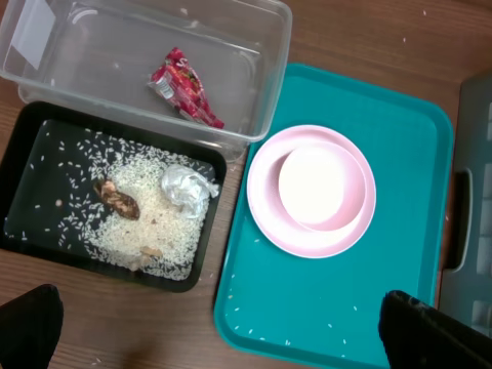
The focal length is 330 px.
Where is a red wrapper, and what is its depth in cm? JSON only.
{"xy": [176, 85], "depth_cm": 45.6}
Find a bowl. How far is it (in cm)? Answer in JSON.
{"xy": [320, 177], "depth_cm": 47.4}
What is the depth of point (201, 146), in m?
0.430
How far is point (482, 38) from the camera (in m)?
0.562
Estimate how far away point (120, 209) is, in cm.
42.2
